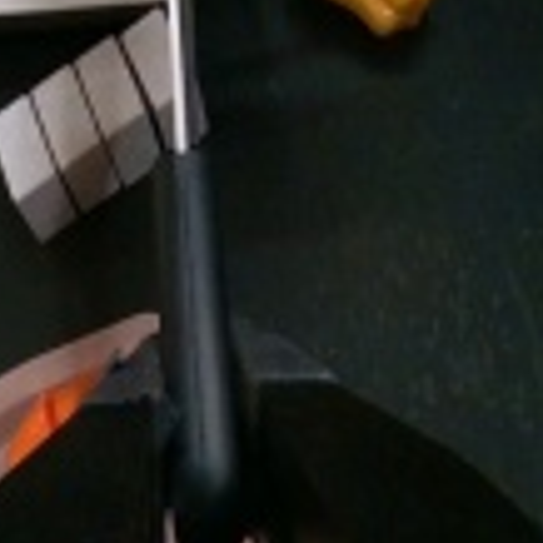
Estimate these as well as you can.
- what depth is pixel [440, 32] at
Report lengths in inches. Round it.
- The depth is 14 inches.
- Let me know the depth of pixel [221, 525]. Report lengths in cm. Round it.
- It's about 11 centimetres away.
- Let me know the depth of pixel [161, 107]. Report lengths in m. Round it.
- Around 0.32 metres.
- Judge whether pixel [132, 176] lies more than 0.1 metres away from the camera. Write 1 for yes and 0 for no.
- 1
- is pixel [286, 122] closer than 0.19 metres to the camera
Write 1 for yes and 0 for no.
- 0
